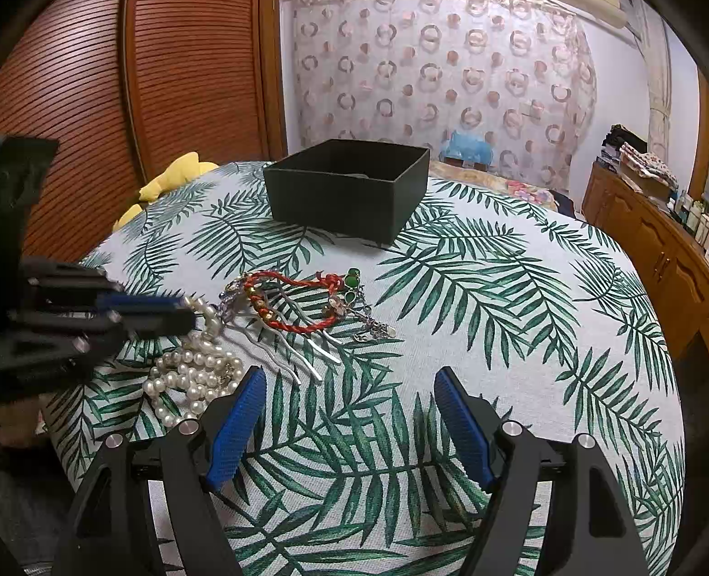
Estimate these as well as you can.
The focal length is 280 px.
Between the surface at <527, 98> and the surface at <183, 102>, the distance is 79.4 in.
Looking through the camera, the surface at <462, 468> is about 4.0 in away.
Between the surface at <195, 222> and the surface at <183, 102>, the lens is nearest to the surface at <195, 222>.
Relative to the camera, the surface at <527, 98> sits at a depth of 51.9 in.
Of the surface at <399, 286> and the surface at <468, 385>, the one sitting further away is the surface at <399, 286>.
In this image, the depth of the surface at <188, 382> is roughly 5.3 in.
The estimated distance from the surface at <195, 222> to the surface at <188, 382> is 8.8 in.
